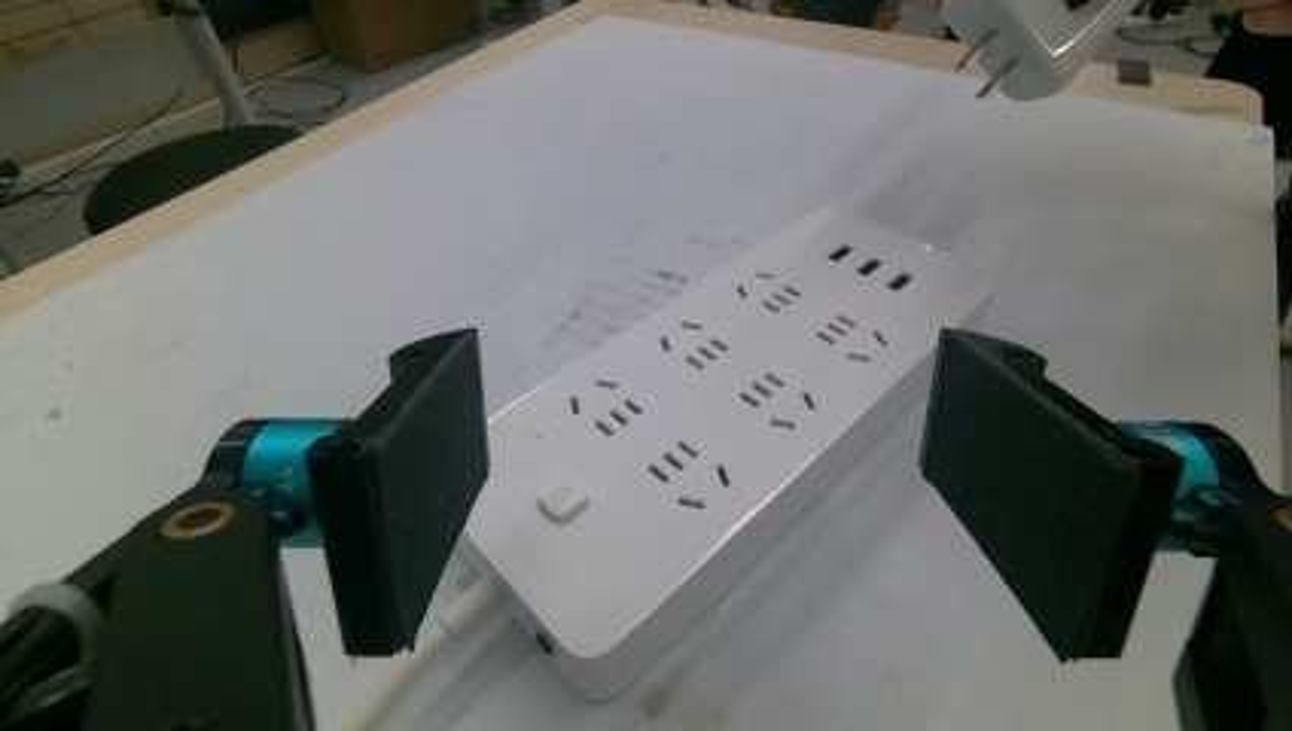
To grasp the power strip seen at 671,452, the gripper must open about 8.9 centimeters.
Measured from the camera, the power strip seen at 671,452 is 20.6 centimeters away.
